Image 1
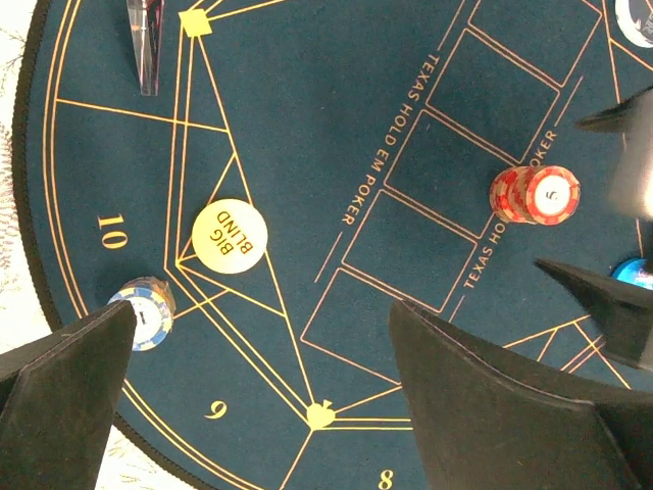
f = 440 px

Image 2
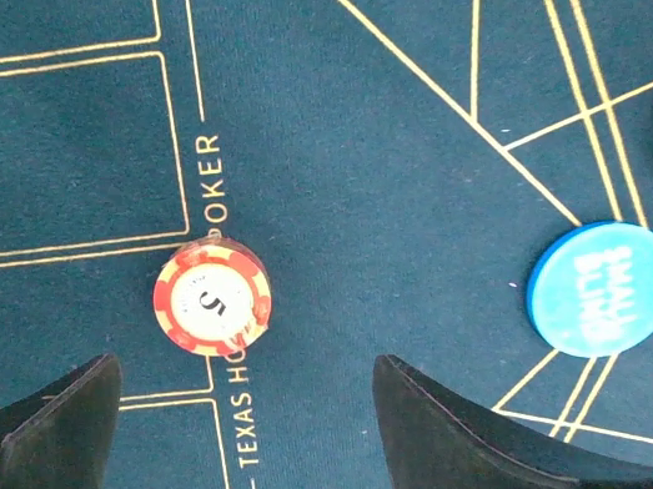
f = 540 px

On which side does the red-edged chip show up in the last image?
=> left
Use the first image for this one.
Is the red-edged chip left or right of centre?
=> right
